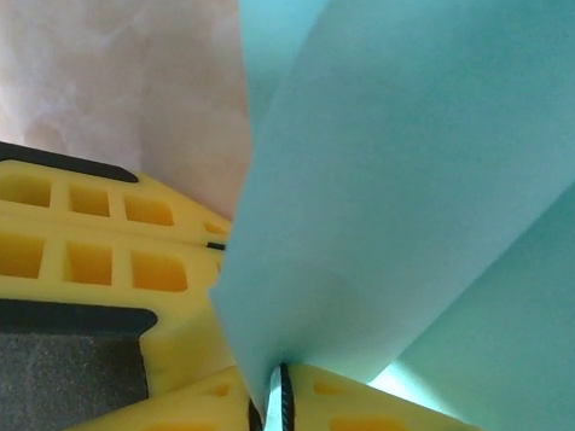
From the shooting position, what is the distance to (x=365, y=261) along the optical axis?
0.272 feet

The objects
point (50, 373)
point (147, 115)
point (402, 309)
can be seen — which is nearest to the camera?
point (50, 373)

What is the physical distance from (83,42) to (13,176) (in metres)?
0.043

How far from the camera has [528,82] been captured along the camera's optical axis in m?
0.064

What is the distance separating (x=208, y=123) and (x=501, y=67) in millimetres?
58

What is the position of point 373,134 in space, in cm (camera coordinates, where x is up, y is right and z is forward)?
(1.3, 1.3, 7.4)

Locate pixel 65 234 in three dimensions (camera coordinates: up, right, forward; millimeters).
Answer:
(-3, -38, 79)

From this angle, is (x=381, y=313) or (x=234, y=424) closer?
(x=234, y=424)

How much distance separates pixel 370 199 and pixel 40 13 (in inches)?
3.95

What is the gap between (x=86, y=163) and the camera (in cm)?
10.2

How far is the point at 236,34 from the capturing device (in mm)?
87

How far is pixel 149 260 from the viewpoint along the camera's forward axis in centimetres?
8.5

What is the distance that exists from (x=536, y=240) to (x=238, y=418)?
0.166 feet

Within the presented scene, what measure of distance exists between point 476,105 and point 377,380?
60mm

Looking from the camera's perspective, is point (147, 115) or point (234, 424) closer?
point (234, 424)

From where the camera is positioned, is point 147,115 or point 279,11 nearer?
point 279,11

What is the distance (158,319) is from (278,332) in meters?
0.023

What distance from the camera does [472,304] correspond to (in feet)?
0.266

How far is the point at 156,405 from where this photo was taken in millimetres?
72

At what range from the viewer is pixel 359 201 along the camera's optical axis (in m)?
0.079

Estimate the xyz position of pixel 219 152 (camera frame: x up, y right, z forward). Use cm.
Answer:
(1.4, -1.5, 10.2)

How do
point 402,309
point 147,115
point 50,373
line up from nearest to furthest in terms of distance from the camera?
point 50,373 → point 402,309 → point 147,115

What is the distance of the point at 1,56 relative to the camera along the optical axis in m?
0.138
